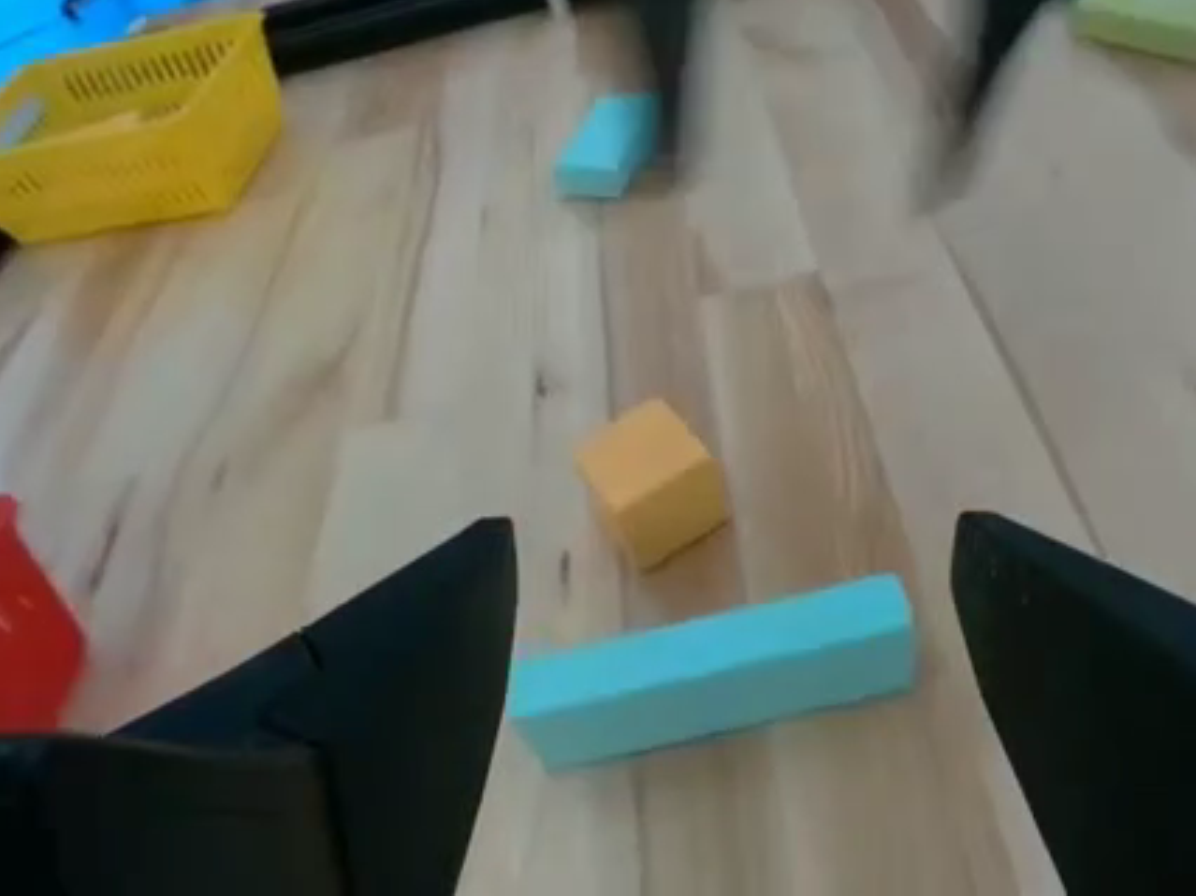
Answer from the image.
Q: What is the distance between the camera and the bar?
Options: 0.135 m | 0.091 m | 0.062 m | 0.200 m
A: 0.200 m
Q: need width of the orange cube
Options: 0.034 m | 0.064 m
A: 0.034 m
Q: please estimate depth for the orange cube
Options: 0.239 m | 0.109 m
A: 0.239 m
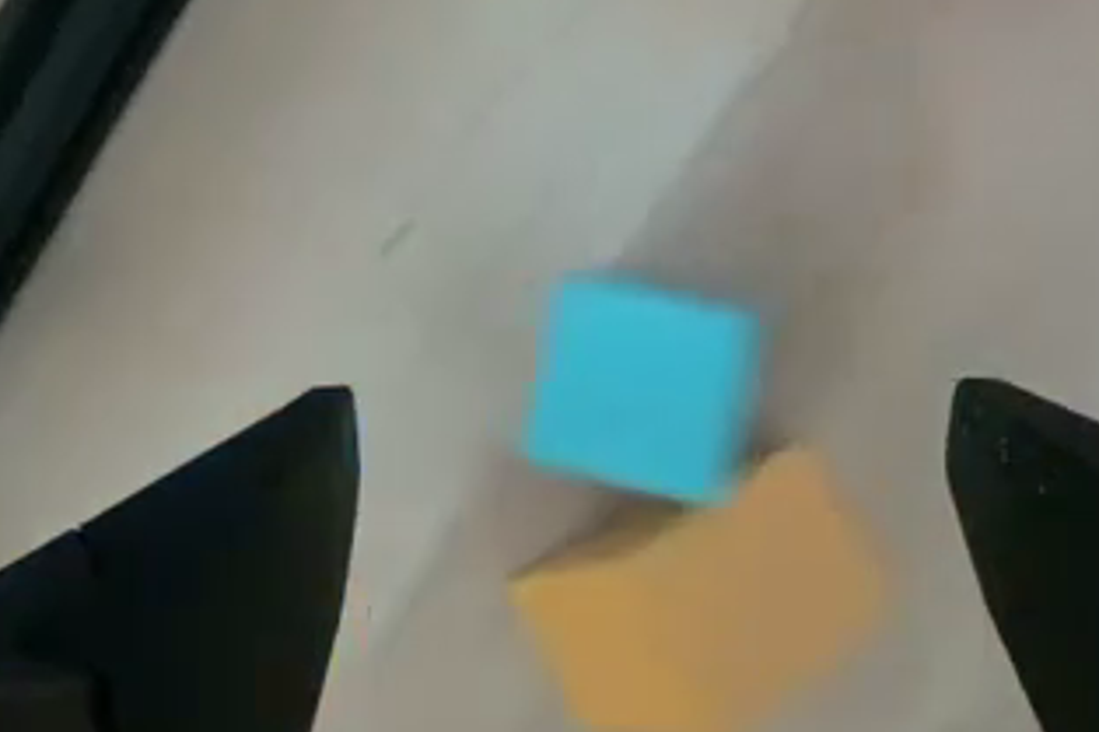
Q: What is the distance between the camera and the light blue cube?
Options: 0.075 m | 0.171 m | 0.114 m | 0.259 m
A: 0.171 m
Q: need width of the light blue cube
Options: 0.020 m | 0.012 m | 0.033 m | 0.056 m
A: 0.033 m
Q: please estimate depth for the orange block
Options: 0.172 m | 0.117 m
A: 0.172 m
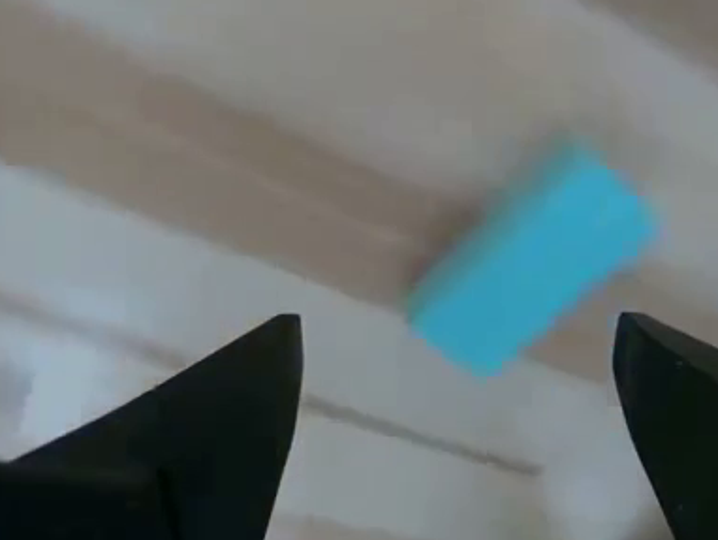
Q: What is the distance between the camera and the light blue bar?
Options: 0.089 m | 0.137 m
A: 0.137 m
Q: need width of the light blue bar
Options: 0.030 m | 0.062 m
A: 0.030 m
